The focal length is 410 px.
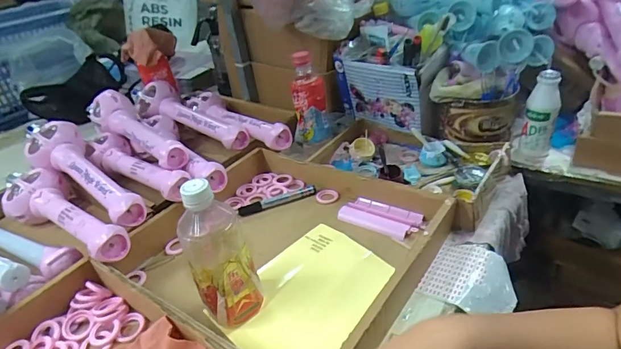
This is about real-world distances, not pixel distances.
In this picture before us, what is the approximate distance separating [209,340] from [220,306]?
49 millimetres

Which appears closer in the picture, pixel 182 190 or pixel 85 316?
pixel 182 190

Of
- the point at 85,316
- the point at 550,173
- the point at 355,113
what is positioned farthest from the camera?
the point at 355,113

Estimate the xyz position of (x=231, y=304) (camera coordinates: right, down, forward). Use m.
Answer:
(-0.090, 0.149, 0.467)

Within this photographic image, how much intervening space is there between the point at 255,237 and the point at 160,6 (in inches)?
57.25

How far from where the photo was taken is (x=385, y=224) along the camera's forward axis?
2.007 feet

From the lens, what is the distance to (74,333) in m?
0.504

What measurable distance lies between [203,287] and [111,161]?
1.350 feet

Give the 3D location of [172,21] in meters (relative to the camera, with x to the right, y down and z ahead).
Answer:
(-0.593, -0.654, 1.752)

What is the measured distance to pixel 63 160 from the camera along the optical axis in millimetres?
702

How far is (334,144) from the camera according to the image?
787mm

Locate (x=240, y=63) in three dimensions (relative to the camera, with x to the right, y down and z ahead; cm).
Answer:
(-15.3, -24.3, 89.8)

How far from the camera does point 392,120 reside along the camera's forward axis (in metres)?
0.789

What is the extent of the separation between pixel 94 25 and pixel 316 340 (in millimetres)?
1983

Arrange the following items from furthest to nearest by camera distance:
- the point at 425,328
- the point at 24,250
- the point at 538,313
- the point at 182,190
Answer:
the point at 24,250
the point at 182,190
the point at 538,313
the point at 425,328

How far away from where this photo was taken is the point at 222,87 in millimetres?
1096

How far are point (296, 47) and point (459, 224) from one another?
18.77 inches

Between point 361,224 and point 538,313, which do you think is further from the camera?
point 361,224

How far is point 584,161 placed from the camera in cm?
67.3

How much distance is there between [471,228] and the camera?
0.589 meters

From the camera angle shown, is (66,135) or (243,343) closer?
(243,343)

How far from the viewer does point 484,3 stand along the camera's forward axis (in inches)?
29.70

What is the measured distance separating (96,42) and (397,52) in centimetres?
177.5
